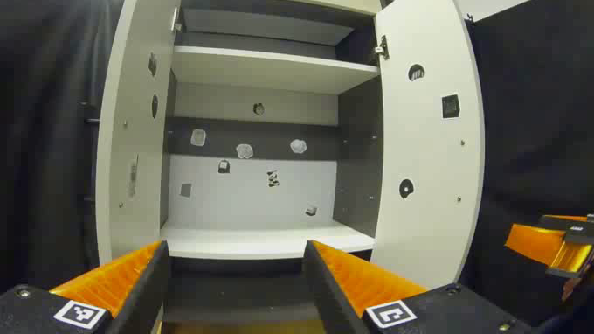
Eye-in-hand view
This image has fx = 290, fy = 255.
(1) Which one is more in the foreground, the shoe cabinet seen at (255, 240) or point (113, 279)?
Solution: Closer: point (113, 279)
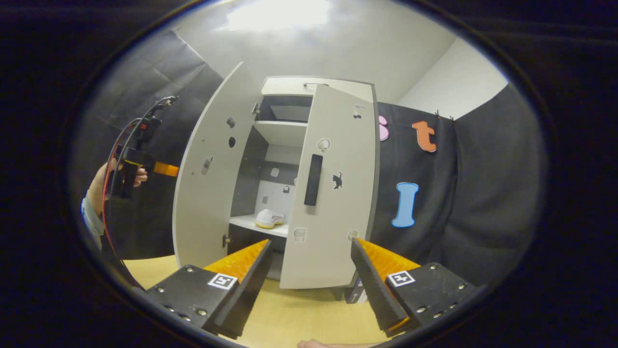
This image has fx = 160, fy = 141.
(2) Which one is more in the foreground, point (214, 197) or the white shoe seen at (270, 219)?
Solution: Closer: point (214, 197)
